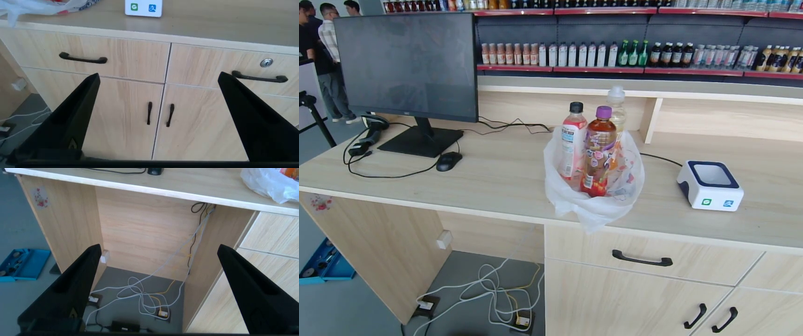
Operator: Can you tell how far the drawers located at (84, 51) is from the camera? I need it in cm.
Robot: 39.3 cm.
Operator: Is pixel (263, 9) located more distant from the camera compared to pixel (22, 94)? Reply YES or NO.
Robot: NO.
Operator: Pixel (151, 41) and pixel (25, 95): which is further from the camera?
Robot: Pixel (25, 95).
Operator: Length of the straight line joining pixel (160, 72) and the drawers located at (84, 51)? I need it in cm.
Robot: 20.5 cm.
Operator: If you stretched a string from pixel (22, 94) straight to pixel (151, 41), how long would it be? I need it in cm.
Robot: 155.2 cm.
